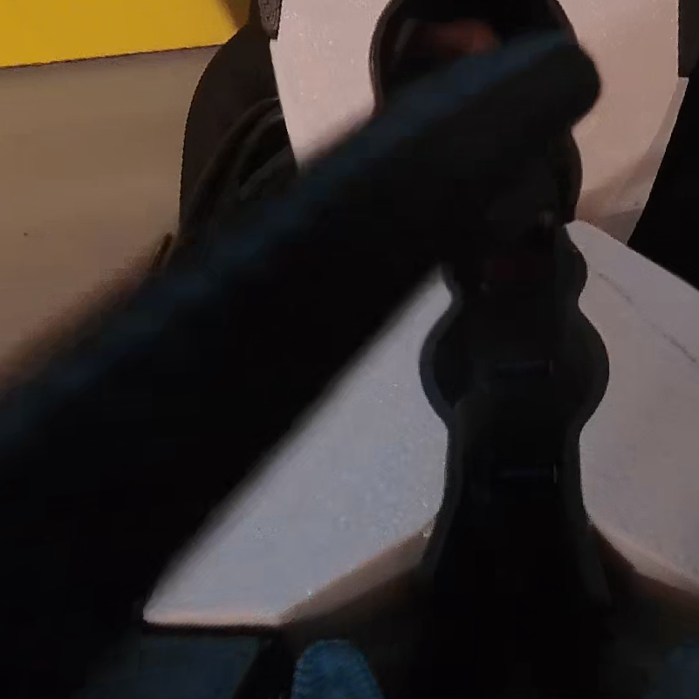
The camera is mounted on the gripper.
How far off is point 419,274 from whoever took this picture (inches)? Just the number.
3.9

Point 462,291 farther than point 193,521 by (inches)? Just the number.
2.2

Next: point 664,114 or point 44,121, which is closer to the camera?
point 664,114

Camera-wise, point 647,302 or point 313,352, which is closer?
point 313,352

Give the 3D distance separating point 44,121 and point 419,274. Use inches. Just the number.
8.1

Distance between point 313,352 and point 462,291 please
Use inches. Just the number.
1.8

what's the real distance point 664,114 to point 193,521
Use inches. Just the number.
4.9

